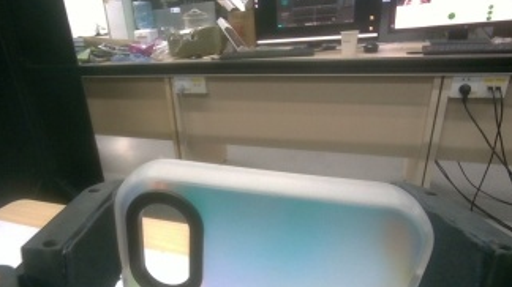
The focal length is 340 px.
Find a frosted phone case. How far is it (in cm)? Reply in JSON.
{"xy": [312, 243], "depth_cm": 7.8}
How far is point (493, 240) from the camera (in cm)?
7.3
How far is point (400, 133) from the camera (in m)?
1.477
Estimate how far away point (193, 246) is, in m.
0.082
